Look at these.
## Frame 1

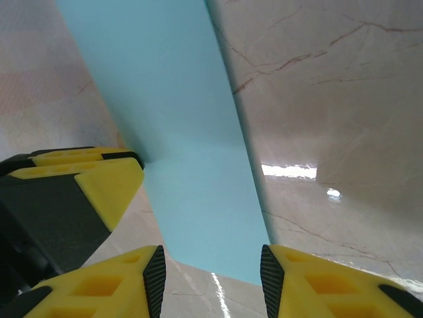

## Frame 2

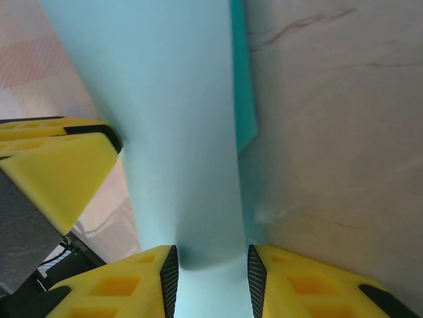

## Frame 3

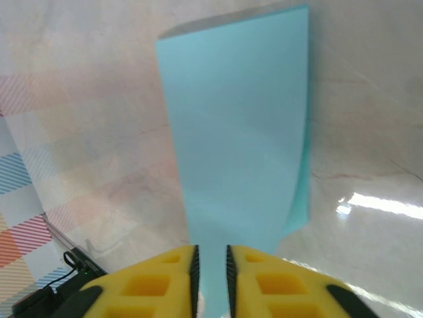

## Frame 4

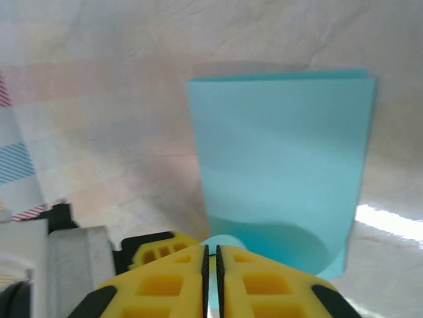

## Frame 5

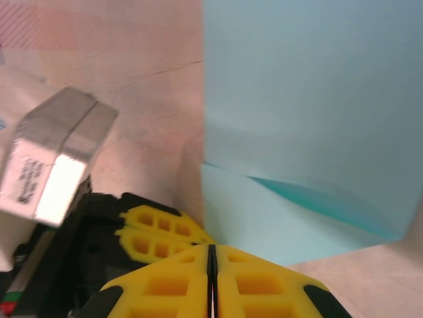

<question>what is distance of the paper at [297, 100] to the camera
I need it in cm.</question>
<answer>10</answer>
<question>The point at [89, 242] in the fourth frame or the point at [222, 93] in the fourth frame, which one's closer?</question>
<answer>point at [89, 242] in the fourth frame</answer>
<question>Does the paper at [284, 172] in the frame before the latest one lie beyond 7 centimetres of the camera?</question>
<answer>Yep</answer>
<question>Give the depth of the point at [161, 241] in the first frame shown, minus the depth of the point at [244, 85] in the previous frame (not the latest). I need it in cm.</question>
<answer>7</answer>
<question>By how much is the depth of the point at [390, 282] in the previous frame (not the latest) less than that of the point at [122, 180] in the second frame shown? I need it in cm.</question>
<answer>4</answer>
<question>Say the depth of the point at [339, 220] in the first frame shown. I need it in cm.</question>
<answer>11</answer>
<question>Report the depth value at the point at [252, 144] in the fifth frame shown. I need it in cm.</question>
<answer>12</answer>
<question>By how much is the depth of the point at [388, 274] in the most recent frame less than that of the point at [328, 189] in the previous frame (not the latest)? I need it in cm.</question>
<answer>3</answer>
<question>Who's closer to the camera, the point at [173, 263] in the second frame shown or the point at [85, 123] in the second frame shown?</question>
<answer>point at [173, 263] in the second frame shown</answer>
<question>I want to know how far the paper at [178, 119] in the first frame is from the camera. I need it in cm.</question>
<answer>14</answer>
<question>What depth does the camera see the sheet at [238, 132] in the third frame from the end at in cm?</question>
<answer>14</answer>
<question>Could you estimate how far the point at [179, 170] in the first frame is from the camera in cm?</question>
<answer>15</answer>
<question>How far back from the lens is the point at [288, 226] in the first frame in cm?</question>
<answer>12</answer>
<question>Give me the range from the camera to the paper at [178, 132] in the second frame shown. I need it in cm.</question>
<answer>9</answer>
